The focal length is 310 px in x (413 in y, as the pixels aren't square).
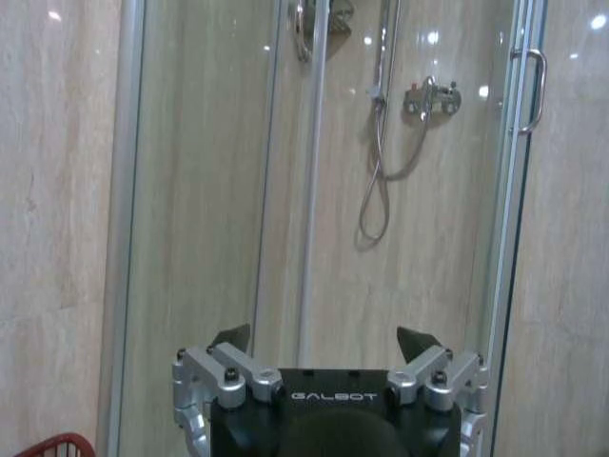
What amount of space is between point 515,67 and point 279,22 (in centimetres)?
85.7

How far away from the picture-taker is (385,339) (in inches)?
49.29

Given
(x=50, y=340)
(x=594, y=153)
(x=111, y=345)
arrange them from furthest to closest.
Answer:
1. (x=594, y=153)
2. (x=111, y=345)
3. (x=50, y=340)

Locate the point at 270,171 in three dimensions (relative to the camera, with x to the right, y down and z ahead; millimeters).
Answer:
(-151, -185, 1273)

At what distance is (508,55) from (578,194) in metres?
0.55

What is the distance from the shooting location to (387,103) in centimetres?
129.0

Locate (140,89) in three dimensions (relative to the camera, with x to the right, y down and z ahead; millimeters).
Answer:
(-390, -249, 724)

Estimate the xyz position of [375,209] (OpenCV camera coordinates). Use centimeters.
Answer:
(28.1, -6.9, 128.8)

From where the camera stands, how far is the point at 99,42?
67.4 centimetres

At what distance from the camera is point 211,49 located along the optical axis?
3.067ft

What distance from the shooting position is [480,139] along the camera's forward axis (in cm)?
110.2

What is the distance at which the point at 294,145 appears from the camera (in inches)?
56.18

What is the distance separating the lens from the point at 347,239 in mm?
1326

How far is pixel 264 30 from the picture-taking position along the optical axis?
1164mm

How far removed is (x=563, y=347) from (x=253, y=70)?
128.4 cm

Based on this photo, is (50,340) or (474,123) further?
(474,123)

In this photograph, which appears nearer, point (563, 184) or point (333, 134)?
point (563, 184)

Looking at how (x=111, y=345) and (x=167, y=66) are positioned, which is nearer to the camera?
(x=111, y=345)

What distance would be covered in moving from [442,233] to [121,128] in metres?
1.08

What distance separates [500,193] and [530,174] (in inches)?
16.70

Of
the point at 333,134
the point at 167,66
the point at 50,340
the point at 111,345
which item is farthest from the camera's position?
the point at 333,134

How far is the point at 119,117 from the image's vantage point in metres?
0.72

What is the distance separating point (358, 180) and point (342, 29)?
50.0 centimetres
